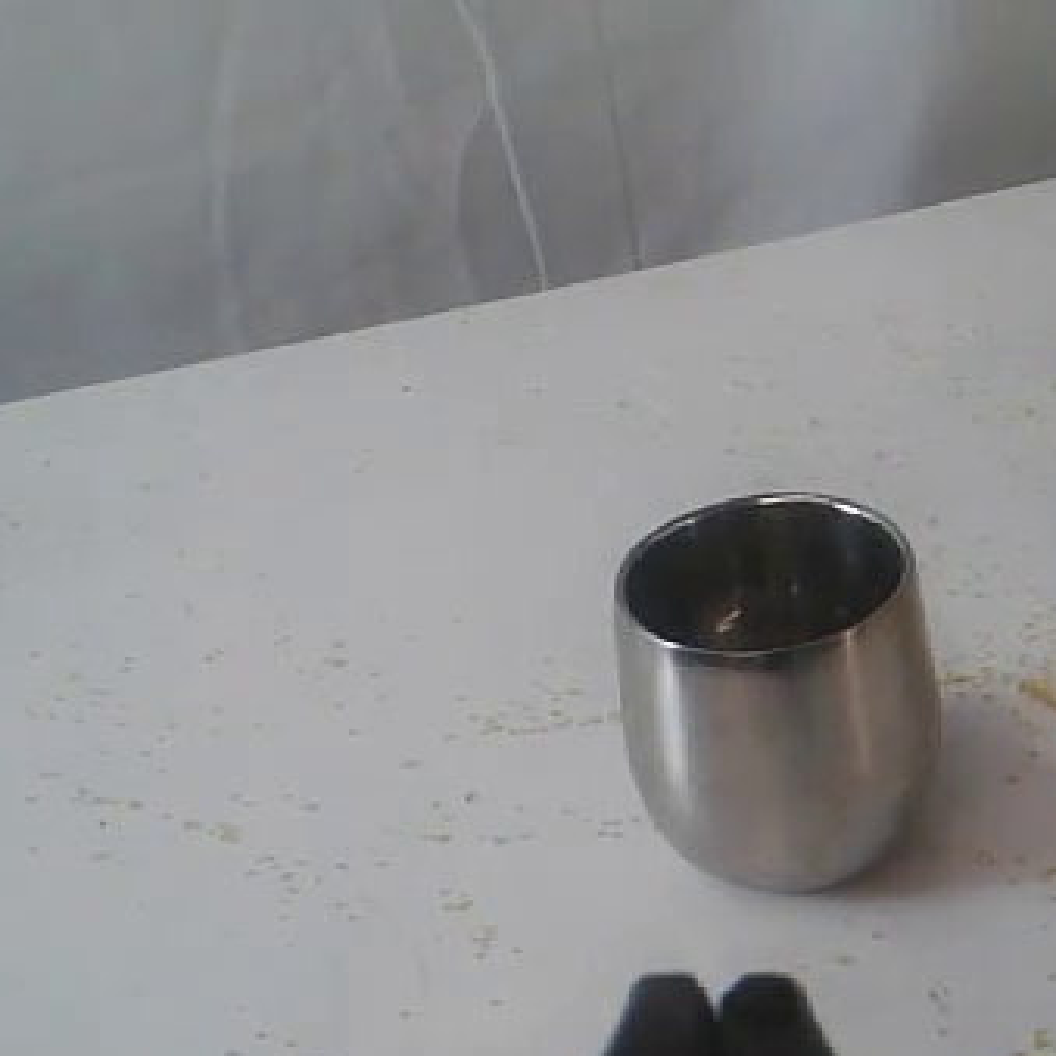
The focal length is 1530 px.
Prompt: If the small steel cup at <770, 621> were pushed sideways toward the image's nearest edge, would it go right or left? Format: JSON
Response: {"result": "right"}

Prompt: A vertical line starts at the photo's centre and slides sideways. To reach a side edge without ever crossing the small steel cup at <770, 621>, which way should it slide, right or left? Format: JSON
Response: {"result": "left"}

